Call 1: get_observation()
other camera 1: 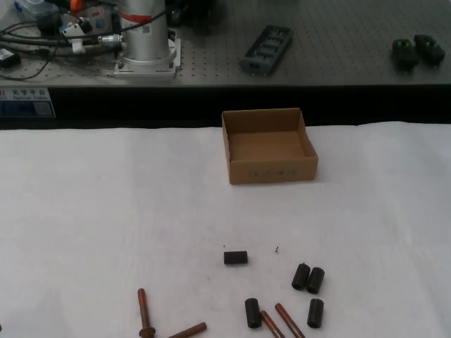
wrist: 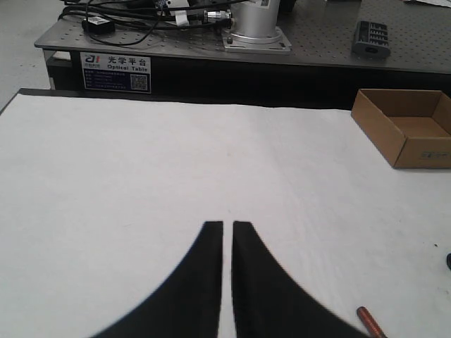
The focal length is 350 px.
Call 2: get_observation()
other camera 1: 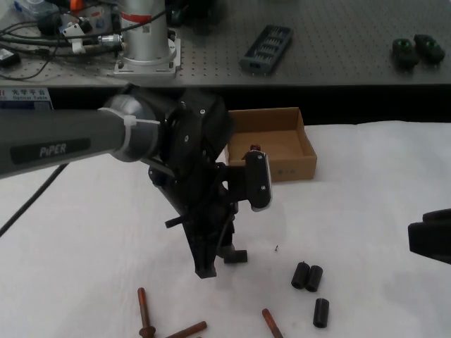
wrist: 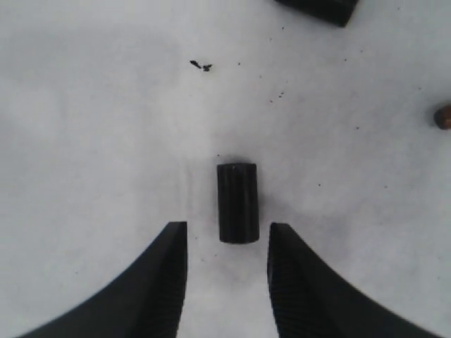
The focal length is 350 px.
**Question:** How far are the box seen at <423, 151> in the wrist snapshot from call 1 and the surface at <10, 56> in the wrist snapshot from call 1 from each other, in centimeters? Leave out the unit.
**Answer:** 234.4

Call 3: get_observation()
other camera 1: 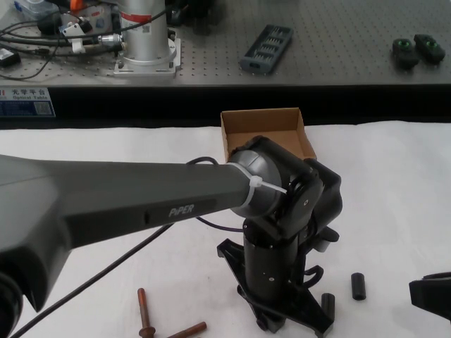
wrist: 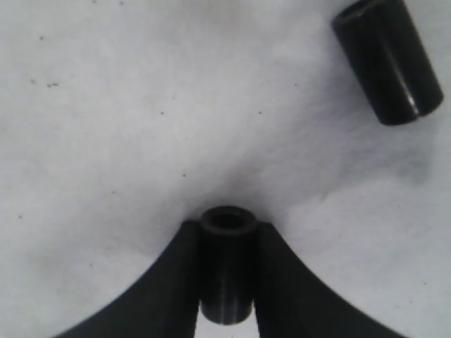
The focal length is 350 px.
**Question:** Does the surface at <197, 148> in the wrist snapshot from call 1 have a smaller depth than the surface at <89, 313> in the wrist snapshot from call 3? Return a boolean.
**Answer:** False

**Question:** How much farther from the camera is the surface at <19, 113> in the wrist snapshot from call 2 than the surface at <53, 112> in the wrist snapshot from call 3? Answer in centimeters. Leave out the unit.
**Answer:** 6.9

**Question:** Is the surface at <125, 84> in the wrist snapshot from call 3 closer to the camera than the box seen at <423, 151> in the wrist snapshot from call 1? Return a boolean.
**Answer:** True

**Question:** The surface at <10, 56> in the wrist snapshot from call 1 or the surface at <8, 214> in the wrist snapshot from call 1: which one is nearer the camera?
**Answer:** surface at <8, 214> in the wrist snapshot from call 1

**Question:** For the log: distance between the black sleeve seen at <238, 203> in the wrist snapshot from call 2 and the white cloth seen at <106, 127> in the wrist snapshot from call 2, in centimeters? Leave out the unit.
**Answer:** 7.4

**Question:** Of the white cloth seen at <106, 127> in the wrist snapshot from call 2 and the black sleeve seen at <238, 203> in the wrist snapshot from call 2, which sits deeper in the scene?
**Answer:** white cloth

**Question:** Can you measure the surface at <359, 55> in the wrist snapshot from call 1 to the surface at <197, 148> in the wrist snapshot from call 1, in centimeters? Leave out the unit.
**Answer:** 40.4

